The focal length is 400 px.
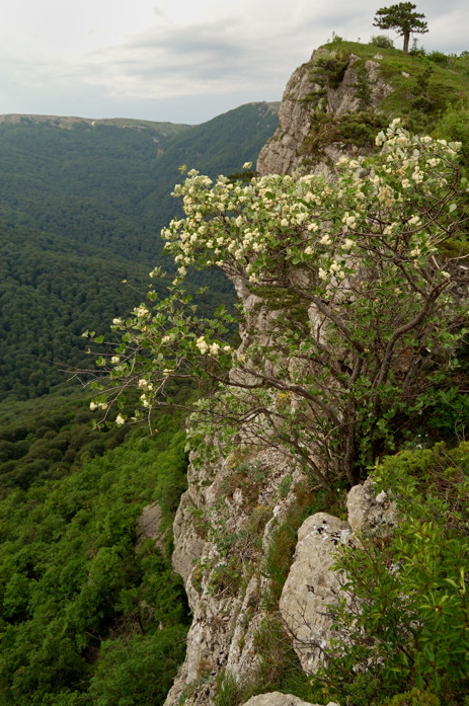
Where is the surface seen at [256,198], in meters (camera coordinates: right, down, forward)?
(0.32, -2.20, 5.66)

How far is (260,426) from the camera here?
6993 mm

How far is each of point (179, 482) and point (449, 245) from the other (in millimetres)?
23731

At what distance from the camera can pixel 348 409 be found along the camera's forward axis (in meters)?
6.30

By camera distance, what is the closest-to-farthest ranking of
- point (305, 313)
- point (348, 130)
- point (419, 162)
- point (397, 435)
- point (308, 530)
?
1. point (419, 162)
2. point (308, 530)
3. point (397, 435)
4. point (305, 313)
5. point (348, 130)

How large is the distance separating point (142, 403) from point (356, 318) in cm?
379

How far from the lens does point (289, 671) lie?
4.99 m

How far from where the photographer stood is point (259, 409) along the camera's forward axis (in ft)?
19.7

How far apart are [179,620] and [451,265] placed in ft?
70.5

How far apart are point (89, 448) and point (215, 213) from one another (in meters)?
71.4

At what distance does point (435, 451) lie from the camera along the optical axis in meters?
5.01

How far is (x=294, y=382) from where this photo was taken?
21.4 feet

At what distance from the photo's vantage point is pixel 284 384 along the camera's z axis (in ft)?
19.0

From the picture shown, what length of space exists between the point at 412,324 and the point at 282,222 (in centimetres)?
219

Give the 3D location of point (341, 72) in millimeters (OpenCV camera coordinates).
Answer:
(8645, -22593, 32015)

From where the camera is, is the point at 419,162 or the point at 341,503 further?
the point at 341,503

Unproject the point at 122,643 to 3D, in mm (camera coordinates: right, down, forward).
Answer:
(-5439, 14059, 19524)

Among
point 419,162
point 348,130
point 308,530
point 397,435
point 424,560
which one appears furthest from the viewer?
point 348,130

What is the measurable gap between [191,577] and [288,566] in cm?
691

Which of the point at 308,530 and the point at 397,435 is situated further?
the point at 397,435

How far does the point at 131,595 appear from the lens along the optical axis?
78.4ft

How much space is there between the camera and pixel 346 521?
585cm

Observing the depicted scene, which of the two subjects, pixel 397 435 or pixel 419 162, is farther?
pixel 397 435
